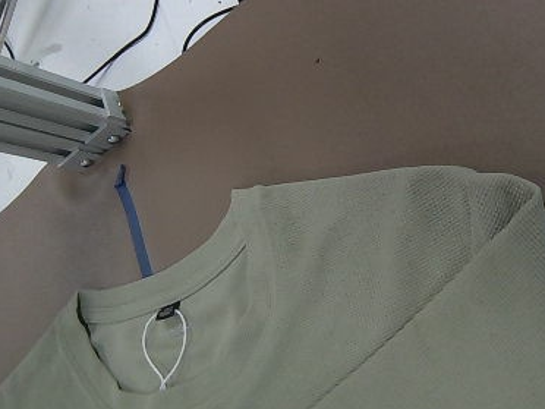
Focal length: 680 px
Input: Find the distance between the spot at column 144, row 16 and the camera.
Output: Roughly 704 millimeters from the viewpoint.
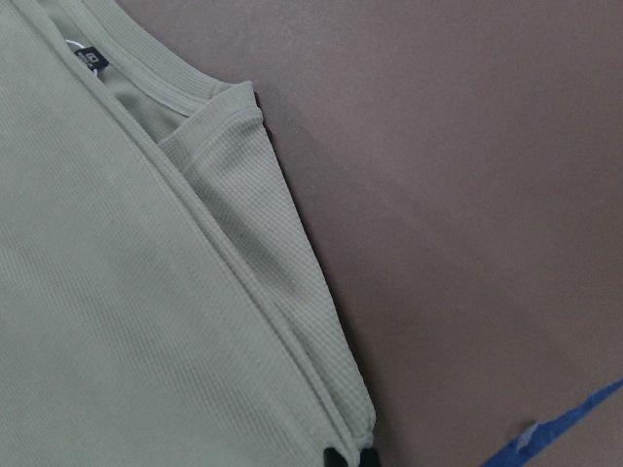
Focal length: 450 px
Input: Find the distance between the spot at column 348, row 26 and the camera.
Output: Roughly 227 millimeters from the viewpoint.
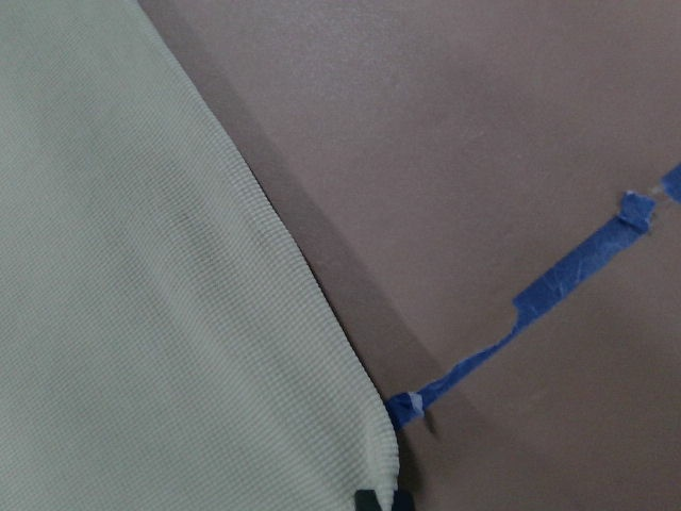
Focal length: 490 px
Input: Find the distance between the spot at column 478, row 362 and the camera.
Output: Roughly 166 millimeters from the viewpoint.
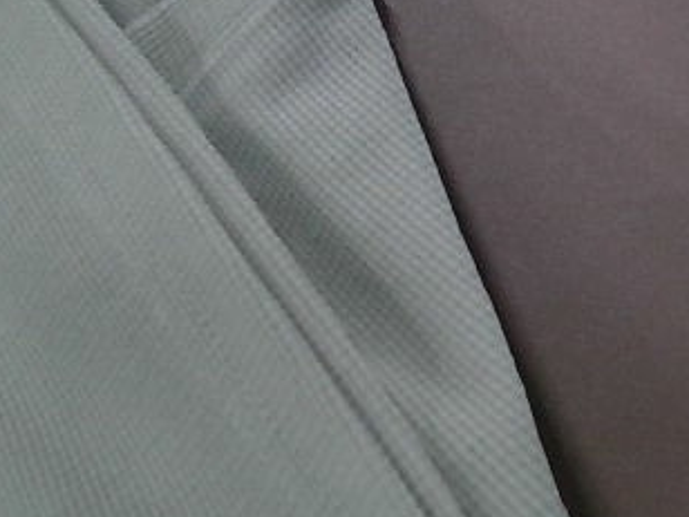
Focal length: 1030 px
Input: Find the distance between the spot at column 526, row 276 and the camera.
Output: Roughly 212 millimeters from the viewpoint.
